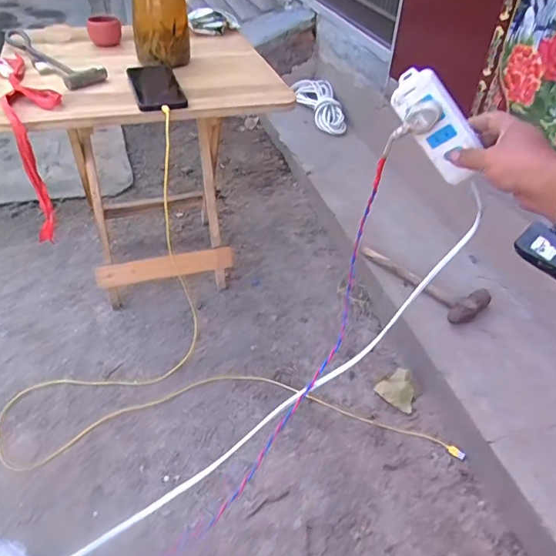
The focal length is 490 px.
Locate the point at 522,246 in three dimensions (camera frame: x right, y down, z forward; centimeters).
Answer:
(23.4, -3.0, 47.1)

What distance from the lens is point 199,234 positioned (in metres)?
1.30

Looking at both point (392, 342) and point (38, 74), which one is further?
point (392, 342)

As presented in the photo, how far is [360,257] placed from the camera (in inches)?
46.24

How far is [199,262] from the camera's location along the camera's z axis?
1093 millimetres

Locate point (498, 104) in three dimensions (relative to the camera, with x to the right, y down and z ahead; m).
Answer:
(0.463, -0.364, 1.027)

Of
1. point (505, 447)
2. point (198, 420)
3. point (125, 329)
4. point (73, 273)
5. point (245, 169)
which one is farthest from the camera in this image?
point (245, 169)

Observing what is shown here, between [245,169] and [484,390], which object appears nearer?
[484,390]

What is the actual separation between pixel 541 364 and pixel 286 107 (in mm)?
688

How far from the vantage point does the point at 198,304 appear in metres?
1.12

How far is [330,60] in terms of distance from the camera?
1.76m

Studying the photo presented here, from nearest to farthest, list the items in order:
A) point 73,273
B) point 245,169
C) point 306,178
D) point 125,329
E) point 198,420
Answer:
point 198,420, point 125,329, point 73,273, point 306,178, point 245,169

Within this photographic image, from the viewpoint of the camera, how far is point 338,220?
1.30 meters

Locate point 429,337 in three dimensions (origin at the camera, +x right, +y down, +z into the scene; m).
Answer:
(0.302, 0.119, 0.981)

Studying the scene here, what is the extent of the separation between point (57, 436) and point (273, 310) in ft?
1.66

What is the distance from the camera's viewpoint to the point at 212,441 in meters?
0.88

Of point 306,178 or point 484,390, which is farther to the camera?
point 306,178

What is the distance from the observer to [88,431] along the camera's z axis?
2.952 feet

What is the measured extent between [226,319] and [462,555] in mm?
615

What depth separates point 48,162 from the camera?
1534mm

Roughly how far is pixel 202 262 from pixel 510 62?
76.7 cm

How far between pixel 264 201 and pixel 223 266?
1.340 ft

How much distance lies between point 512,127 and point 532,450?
1.789 ft
